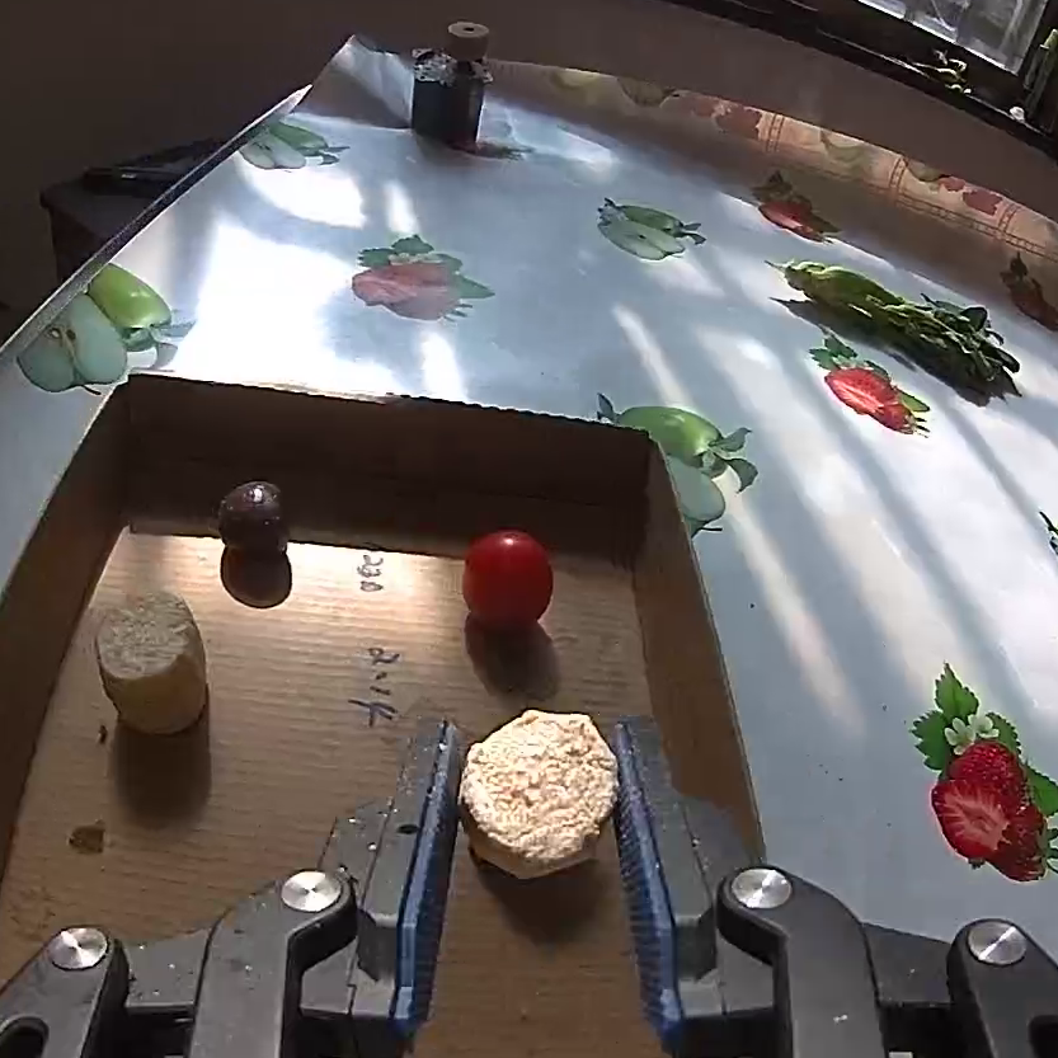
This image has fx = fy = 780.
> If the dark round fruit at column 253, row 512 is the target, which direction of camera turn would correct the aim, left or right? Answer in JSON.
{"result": "left"}
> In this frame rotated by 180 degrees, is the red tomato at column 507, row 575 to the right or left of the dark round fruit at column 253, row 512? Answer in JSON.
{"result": "left"}
